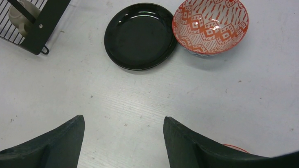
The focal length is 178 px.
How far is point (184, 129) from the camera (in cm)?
10.9
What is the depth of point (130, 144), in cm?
33.0
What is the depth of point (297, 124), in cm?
27.9
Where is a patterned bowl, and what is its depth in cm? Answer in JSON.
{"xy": [211, 25], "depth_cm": 33.3}
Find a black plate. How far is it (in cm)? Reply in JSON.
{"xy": [141, 36], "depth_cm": 36.7}
